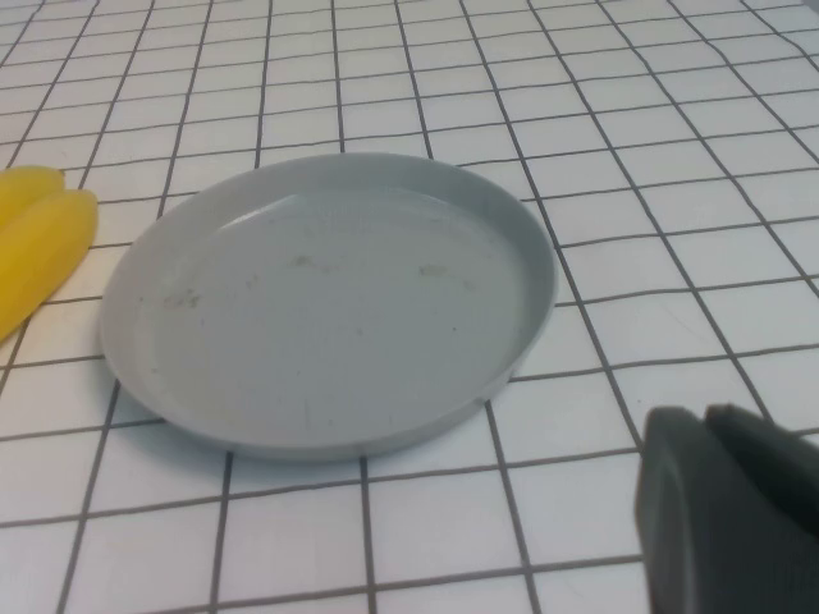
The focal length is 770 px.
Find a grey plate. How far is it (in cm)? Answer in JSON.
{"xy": [325, 307], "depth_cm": 33.9}
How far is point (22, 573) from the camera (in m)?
0.26
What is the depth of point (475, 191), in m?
0.38
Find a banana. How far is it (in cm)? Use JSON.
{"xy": [44, 243], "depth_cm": 34.8}
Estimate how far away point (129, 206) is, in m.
0.42
